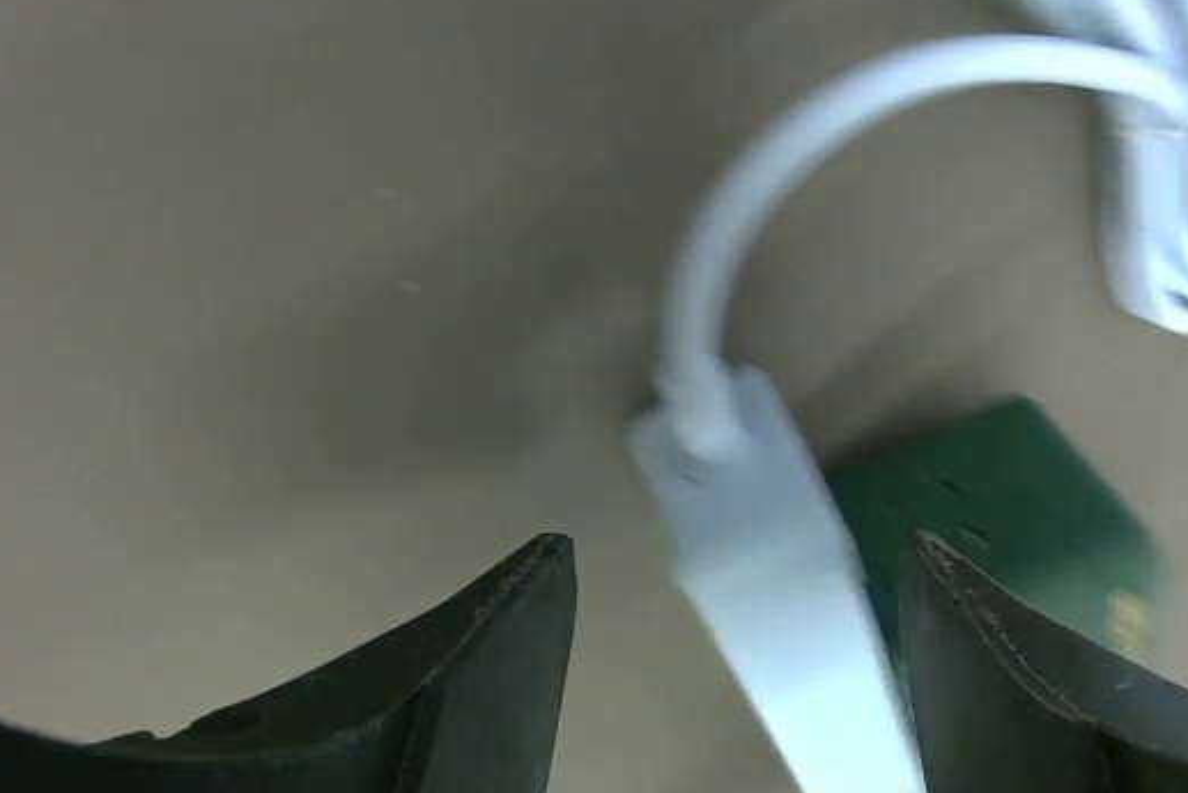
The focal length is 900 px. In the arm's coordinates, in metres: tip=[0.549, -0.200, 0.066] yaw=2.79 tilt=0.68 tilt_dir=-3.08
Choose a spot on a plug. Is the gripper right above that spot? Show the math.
Plug: pixel (773, 566)
Going straight down, the gripper lands at: (651, 469)
Offset right in the picture ≈ 0.010 m
Offset up in the picture ≈ -0.011 m
Picture right, in the arm's axes = (cos(yaw), sin(yaw)) = (cos(2.79), sin(2.79)) = (-0.939, 0.344)
Picture up, in the arm's axes = (-sin(yaw), cos(yaw)) = (-0.344, -0.939)
Move = offset right × picture right + offset up × picture up = 0.010 × (-0.939, 0.344) + (-0.011) × (-0.344, -0.939) = (-0.006, 0.014) m
New position = tip + move = (0.549, -0.200) + (-0.006, 0.014) = (0.543, -0.186) m
Length of the move = √((-0.006)² + 0.014²) = 0.015 m
Lined up (within 0.02 m)? 0.015 < 0.02, so yes
